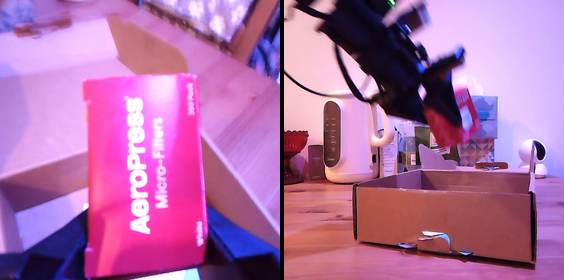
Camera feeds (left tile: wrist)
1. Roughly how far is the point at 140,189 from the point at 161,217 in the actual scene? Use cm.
1.0 cm
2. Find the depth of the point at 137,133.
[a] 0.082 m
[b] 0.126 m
[a] 0.082 m
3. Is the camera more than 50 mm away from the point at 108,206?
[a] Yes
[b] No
[a] Yes
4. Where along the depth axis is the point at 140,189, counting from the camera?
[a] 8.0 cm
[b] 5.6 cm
[a] 8.0 cm
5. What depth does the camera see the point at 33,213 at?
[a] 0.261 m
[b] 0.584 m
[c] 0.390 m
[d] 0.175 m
[a] 0.261 m
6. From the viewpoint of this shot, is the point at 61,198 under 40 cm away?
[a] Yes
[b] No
[a] Yes
